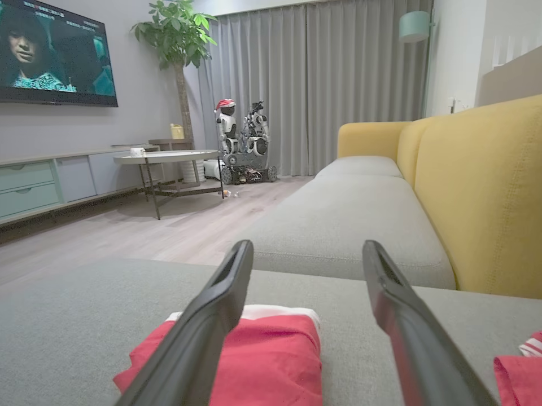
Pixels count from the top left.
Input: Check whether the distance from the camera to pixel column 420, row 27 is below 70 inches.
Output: No.
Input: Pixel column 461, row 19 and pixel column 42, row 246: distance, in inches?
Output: Close to 120.9 inches.
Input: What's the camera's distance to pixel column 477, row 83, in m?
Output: I'd say 1.455 metres.
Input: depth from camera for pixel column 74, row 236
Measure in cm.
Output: It's about 191.5 centimetres away.
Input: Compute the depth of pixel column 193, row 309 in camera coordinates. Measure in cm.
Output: That's 7.9 centimetres.
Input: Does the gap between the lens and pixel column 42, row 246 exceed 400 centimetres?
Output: No.
